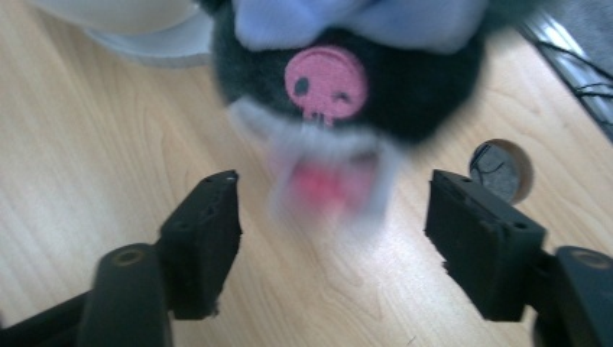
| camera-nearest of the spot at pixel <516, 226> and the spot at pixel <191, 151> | The spot at pixel <516, 226> |
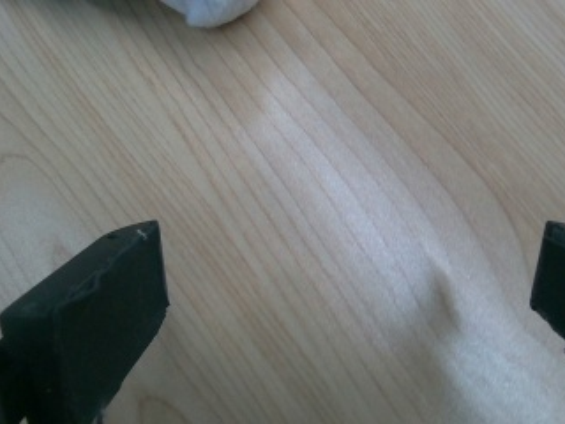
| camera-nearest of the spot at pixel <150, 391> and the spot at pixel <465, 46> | The spot at pixel <150, 391> |
